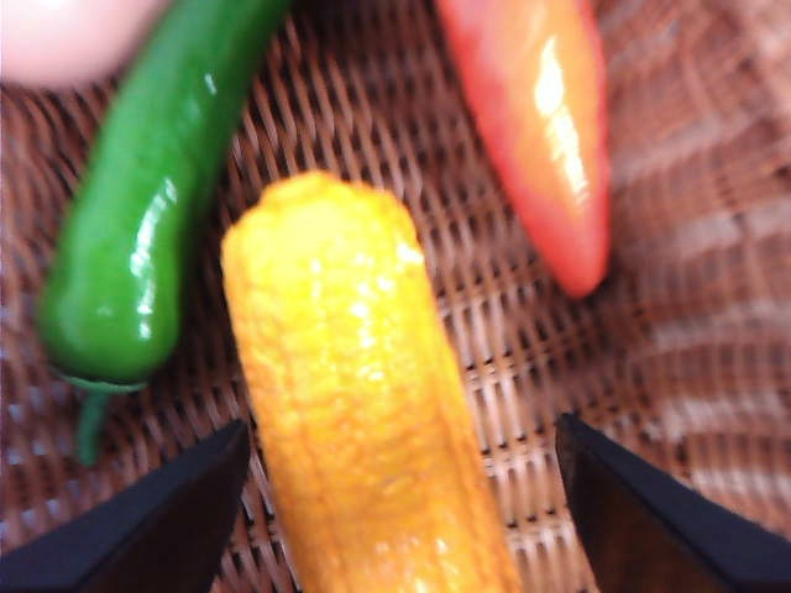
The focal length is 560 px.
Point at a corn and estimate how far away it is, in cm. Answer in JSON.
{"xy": [365, 408], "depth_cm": 11.0}
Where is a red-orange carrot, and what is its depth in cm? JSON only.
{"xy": [538, 124], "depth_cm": 13.4}
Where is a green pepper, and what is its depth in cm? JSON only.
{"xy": [148, 222], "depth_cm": 13.0}
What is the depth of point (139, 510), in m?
0.084
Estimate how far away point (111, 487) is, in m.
0.159
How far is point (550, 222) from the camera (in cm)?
14.4
